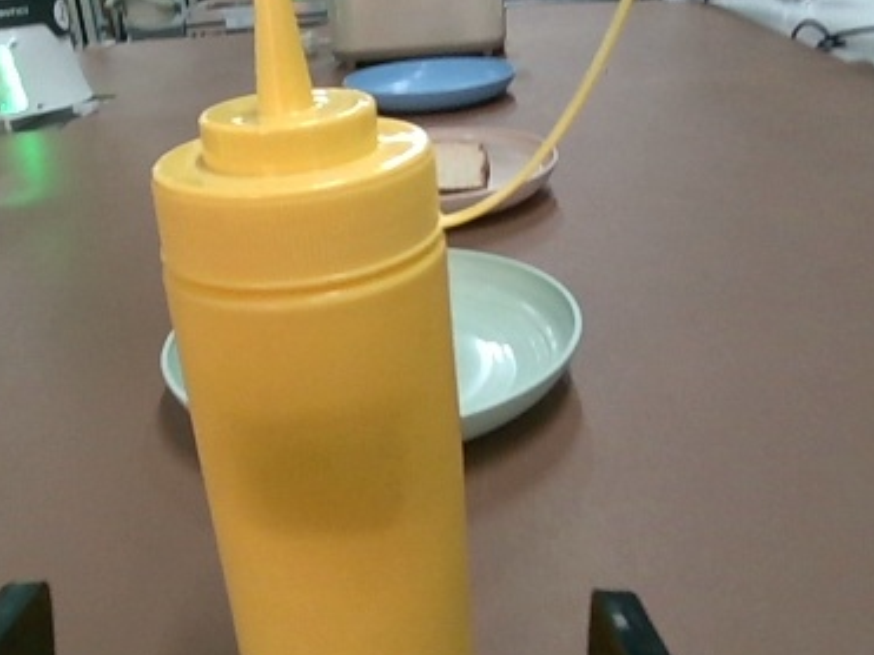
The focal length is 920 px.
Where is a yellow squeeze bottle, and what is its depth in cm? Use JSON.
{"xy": [328, 462], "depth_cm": 19.2}
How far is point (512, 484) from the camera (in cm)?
35.1
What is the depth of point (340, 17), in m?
1.260
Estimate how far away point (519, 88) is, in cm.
105.9
